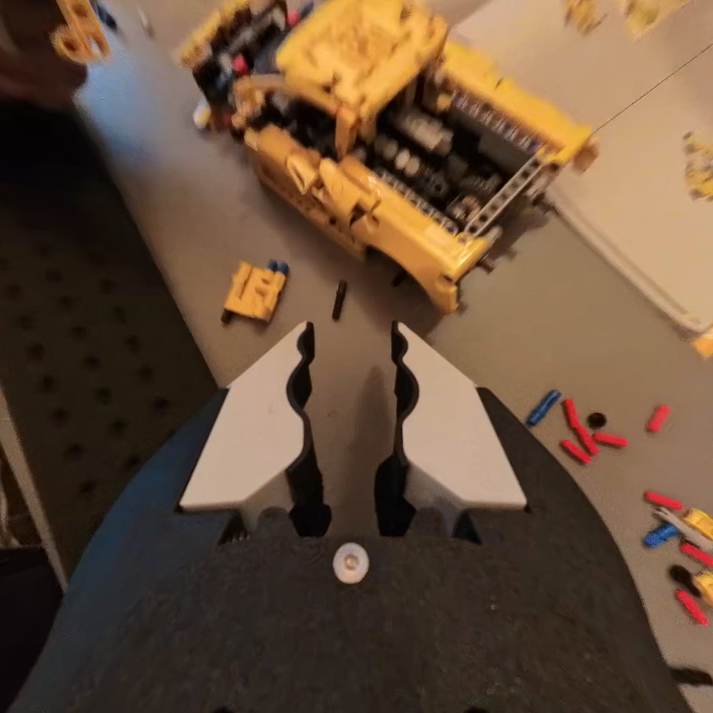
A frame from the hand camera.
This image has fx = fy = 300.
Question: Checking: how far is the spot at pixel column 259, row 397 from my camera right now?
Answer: ~8.9 centimetres

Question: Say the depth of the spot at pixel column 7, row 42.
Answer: ~12.7 centimetres

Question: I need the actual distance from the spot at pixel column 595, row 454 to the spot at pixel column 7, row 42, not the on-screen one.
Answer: ~33.9 centimetres

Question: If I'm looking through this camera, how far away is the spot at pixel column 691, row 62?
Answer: ~19.6 centimetres

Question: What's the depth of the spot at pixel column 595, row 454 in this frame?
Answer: ~16.4 centimetres

